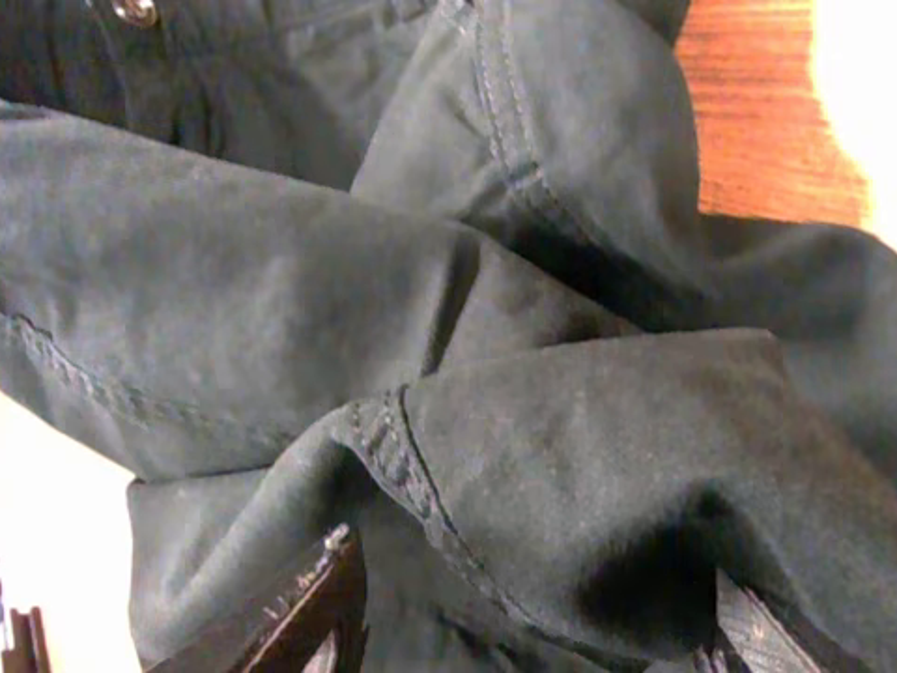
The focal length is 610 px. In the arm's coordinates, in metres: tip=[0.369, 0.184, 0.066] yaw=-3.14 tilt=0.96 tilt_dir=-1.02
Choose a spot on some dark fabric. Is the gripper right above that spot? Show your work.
Dark fabric: pixel (612, 395)
Going straight down, the gripper lands at: (536, 557)
Error right in the picture ≈ 0.014 m
Error up in the picture ≈ 0.024 m
Picture right, in the arm's axes = (cos(yaw), sin(yaw)) = (cos(-3.14), sin(-3.14)) = (-1.000, -0.002)
Picture up, in the arm's axes = (-sin(yaw), cos(yaw)) = (0.002, -1.000)
Move = error right × picture right + error up × picture up = 0.014 × (-1.000, -0.002) + 0.024 × (0.002, -1.000) = (-0.014, -0.024) m
Target = tip + move = (0.369, 0.184) + (-0.014, -0.024) = (0.355, 0.160) m
Distance to move = √((-0.014)² + (-0.024)²) = 0.028 m
Lined up (within 0.02 m)? 0.028 ≥ 0.02, so no
